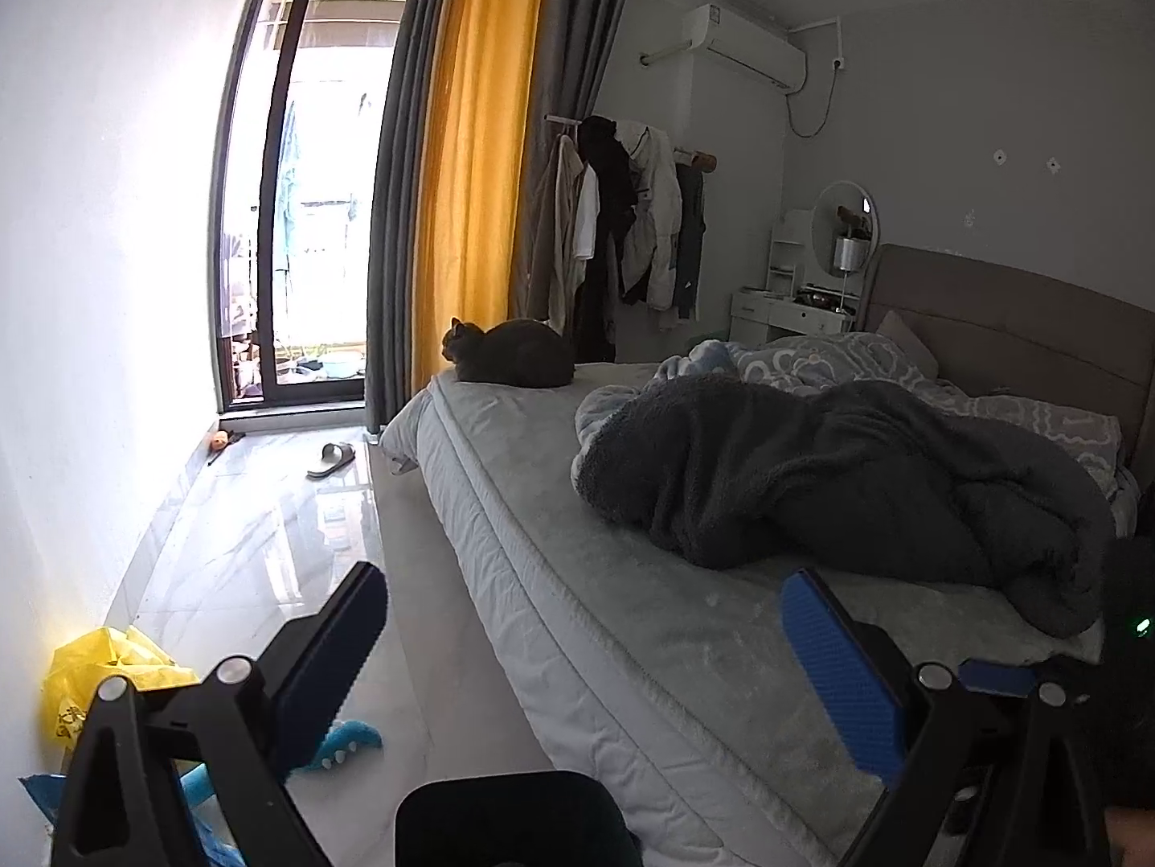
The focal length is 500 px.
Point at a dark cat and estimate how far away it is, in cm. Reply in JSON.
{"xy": [513, 351], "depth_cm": 119.8}
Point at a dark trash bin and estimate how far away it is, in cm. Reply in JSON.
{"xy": [504, 839], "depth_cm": 41.2}
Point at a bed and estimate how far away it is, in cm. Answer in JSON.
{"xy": [585, 581], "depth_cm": 52.0}
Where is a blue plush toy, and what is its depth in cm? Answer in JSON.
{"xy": [343, 745], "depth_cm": 62.9}
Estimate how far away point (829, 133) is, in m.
2.203
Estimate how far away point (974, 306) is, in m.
1.569
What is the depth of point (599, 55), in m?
1.816
